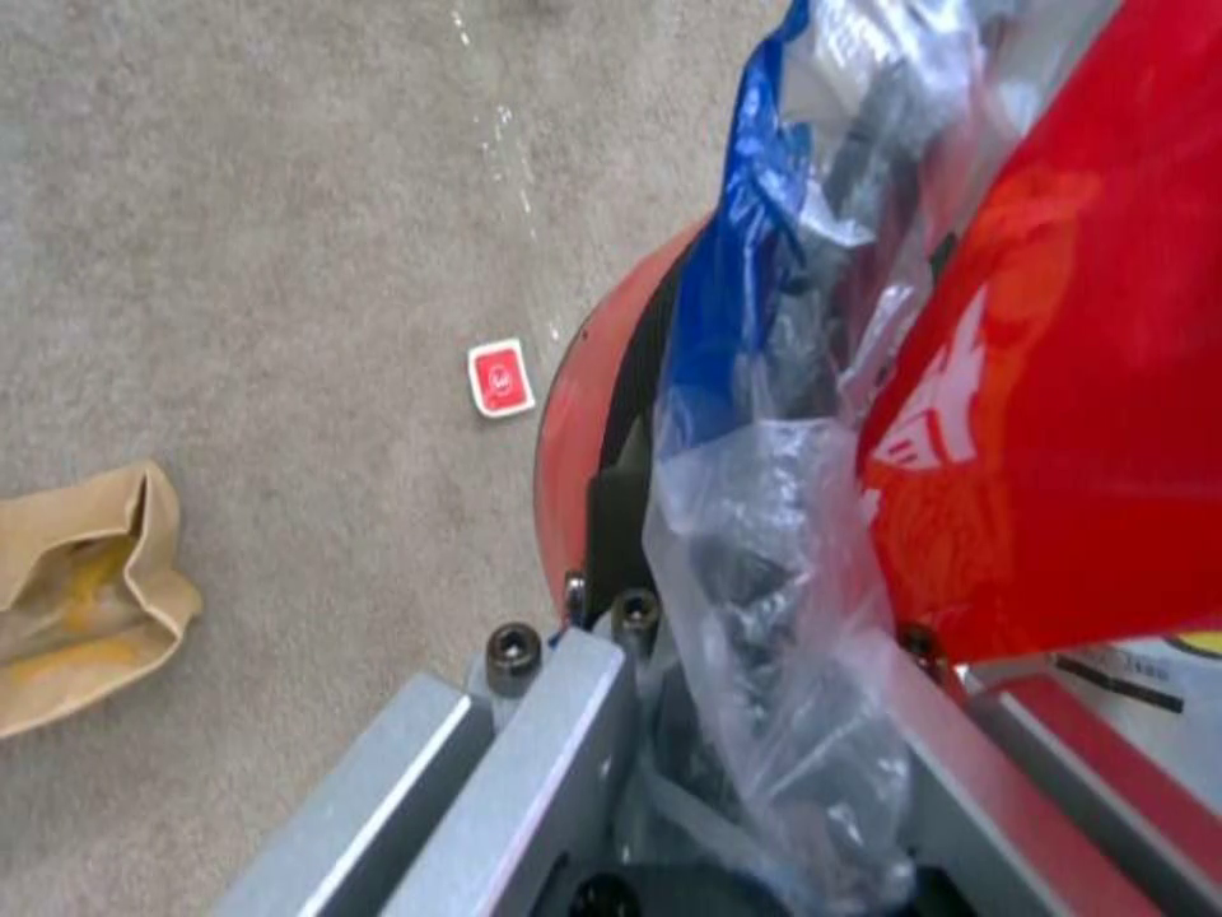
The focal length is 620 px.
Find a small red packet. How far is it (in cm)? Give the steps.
Location: (499, 377)
Edge pixels: (470, 387), (526, 373)
Apparent size = sqrt((526 - 470)**2 + (387 - 373)**2) = 58 px
True size ~ 4.8 cm
Depth = focal length * true size / apparent size = 620 * 4.8 / 58 = 51.3 cm
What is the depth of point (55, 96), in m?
0.44
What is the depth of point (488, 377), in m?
0.52
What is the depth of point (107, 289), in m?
0.43
